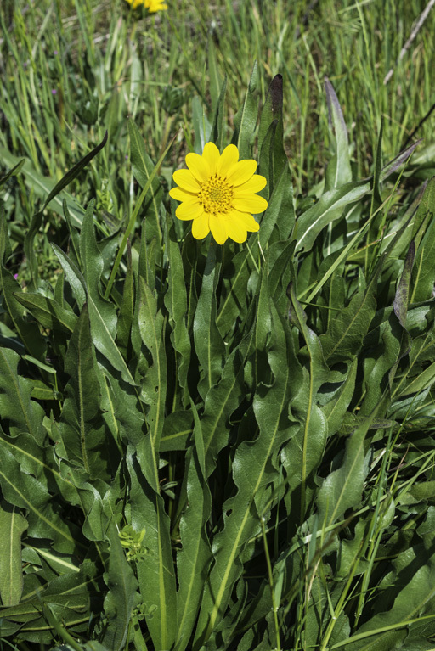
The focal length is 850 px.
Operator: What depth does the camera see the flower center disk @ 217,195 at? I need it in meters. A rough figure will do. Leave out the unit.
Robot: 0.66
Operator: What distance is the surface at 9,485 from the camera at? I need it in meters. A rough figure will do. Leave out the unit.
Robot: 0.64
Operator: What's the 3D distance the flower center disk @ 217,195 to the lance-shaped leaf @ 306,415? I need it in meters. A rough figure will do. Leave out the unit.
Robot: 0.18
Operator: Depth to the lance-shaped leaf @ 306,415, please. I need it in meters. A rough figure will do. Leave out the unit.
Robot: 0.64
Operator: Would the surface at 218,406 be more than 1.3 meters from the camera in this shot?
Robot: no
